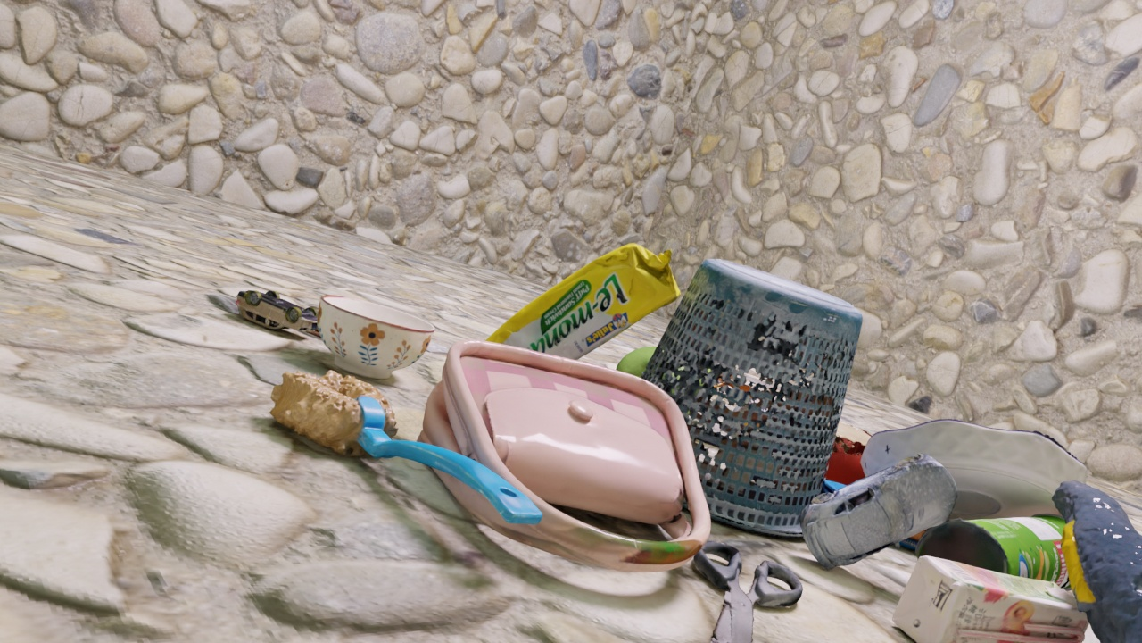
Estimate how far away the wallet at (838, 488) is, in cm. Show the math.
Edge pixels: (827, 478), (919, 539)
Physical span ≈ 11.0 cm
Apparent span = √((919 - 827)² + (539 - 478)²) = 110 px
Focal length ≈ 820 px
Distance = focal length · physical span / apparent span = 820 · 11.0 / 110 = 82.0 cm
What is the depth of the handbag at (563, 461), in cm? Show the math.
Edge pixels: (419, 439), (709, 511)
Physical span ≈ 20.5 cm
Apparent span = √((709 - 419)² + (511 - 439)²) = 299 px
Distance = focal length · physical span / apparent span = 820 · 20.5 / 299 = 56.2 cm
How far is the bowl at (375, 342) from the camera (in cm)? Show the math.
Edge pixels: (317, 312), (429, 345)
Physical span ≈ 11.4 cm
Apparent span = √((429 - 317)² + (345 - 312)²) = 117 px
Distance = focal length · physical span / apparent span = 820 · 11.4 / 117 = 79.9 cm
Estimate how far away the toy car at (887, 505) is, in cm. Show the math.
Edge pixels: (806, 544), (953, 478)
Physical span ≈ 12.3 cm
Apparent span = √((953 - 806)² + (544 - 478)²) = 161 px
Distance = focal length · physical span / apparent span = 820 · 12.3 / 161 = 62.6 cm
